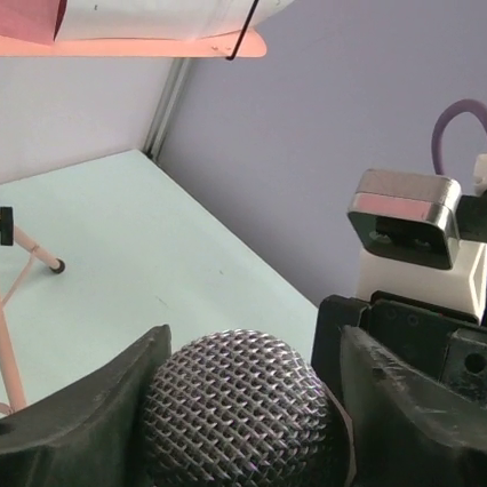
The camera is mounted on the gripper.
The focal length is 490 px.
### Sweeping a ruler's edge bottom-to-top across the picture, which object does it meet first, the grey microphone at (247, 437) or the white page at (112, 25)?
the grey microphone

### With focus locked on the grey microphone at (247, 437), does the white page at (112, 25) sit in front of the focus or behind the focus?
behind the focus

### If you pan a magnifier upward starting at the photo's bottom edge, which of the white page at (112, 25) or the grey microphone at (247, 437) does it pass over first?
the grey microphone

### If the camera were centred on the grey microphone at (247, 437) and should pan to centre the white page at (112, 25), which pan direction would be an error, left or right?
right

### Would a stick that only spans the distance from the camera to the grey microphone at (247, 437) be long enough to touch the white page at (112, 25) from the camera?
no

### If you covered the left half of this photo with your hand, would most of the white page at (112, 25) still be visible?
no

